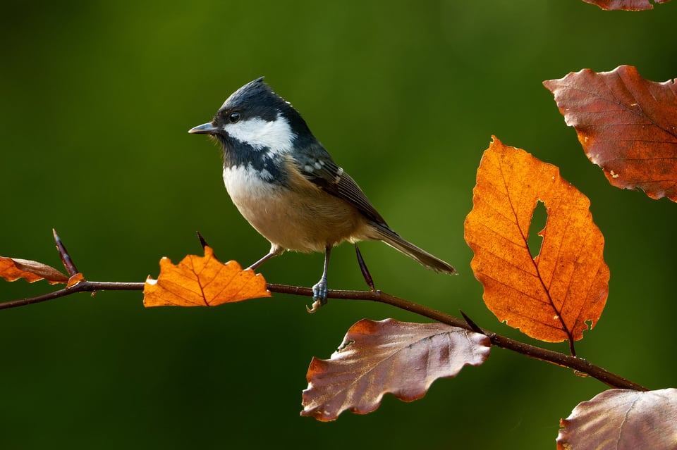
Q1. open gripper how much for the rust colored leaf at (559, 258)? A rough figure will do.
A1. Measured across, the rust colored leaf at (559, 258) comes to 2 in.

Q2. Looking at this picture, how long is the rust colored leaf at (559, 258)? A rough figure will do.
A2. The longest side of the rust colored leaf at (559, 258) is approximately 3 in.

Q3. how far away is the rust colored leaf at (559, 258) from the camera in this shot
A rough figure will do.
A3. By my estimate, the rust colored leaf at (559, 258) is 15 in from the camera.

